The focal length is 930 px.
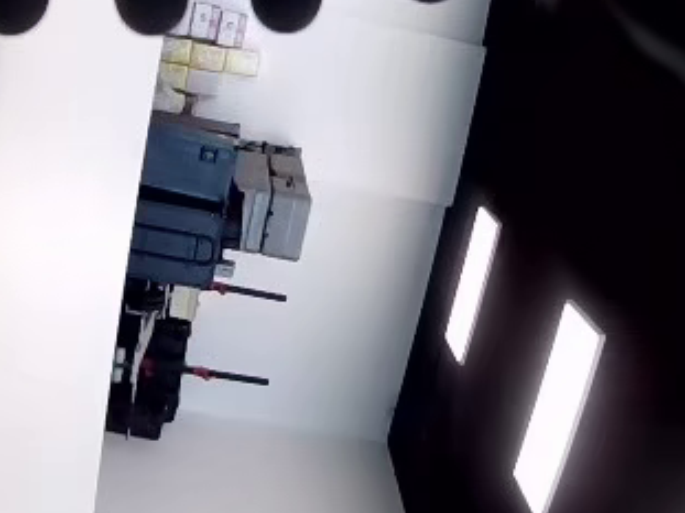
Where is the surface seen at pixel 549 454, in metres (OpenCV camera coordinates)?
(0.792, 0.738, 3.350)

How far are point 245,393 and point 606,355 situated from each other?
1.821 meters

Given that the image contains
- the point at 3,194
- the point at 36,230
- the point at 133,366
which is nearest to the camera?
the point at 3,194

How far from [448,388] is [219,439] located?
1.074 metres

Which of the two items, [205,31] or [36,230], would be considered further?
[205,31]

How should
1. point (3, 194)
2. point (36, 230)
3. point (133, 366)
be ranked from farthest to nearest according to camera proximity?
point (133, 366)
point (36, 230)
point (3, 194)

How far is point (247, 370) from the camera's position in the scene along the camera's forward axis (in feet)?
14.131

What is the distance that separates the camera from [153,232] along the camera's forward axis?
11.241 feet

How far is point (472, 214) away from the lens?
4.233 m

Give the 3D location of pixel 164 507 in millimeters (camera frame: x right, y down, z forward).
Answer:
(-718, 1028, 3622)

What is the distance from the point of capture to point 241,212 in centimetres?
358.1

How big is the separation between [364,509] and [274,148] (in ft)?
5.434

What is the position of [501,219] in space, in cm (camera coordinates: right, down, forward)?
(71.3, -16.9, 408.0)

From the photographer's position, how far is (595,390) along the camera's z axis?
3251 millimetres

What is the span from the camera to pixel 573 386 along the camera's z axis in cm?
331.6

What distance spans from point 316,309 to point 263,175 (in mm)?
860

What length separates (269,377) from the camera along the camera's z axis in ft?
14.228

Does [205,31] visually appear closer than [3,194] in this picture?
No

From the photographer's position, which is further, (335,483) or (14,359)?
(335,483)

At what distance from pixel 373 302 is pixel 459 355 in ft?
1.691

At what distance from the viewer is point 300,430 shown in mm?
4428

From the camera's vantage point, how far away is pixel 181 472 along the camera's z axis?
12.573ft

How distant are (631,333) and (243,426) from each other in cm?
195.4
